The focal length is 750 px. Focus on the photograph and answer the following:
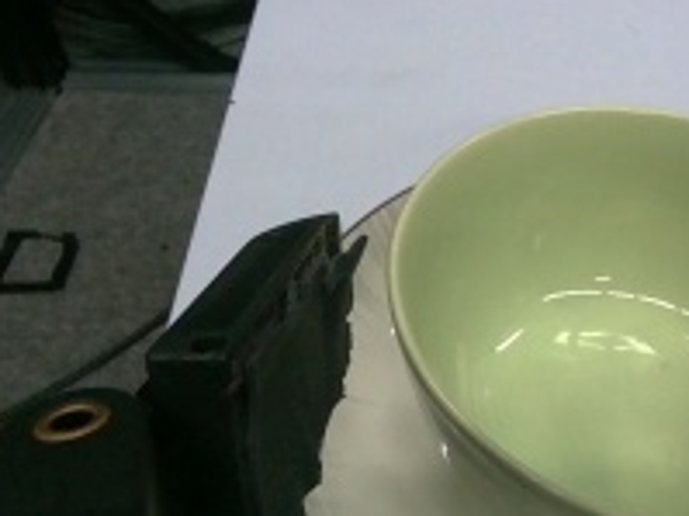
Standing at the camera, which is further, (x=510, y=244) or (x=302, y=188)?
(x=302, y=188)

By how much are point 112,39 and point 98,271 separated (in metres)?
0.510

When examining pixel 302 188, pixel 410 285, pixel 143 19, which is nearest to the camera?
pixel 410 285

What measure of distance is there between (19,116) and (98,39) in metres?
0.192

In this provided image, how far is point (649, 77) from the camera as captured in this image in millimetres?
322

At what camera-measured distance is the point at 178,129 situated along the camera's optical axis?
1.337 meters

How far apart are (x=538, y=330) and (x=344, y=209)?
9.1 centimetres

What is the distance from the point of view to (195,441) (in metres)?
0.074

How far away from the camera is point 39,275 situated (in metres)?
1.145

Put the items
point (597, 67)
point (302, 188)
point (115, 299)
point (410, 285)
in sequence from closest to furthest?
1. point (410, 285)
2. point (302, 188)
3. point (597, 67)
4. point (115, 299)

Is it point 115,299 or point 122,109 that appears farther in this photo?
point 122,109

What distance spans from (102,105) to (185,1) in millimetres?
270

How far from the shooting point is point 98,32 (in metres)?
1.434

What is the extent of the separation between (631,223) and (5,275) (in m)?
1.087

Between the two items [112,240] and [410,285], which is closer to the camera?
[410,285]

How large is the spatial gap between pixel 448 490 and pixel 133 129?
4.057 ft

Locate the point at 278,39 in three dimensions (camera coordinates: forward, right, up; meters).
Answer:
(0.357, -0.028, 0.100)

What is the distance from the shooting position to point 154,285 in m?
1.114

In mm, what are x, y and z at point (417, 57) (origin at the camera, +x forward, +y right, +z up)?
(341, 34, 91)

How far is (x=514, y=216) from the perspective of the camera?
0.202 metres

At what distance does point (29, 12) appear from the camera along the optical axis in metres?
1.350

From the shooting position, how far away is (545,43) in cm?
34.5

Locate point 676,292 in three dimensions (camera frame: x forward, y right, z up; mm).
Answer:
(212, 99, -11)
